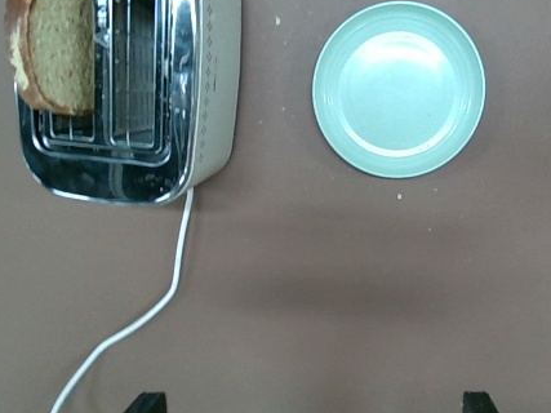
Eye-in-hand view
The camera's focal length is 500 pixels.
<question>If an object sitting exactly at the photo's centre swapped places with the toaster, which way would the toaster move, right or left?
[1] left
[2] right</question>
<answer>[2]</answer>
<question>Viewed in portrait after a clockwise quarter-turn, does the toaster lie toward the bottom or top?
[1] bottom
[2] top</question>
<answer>[2]</answer>
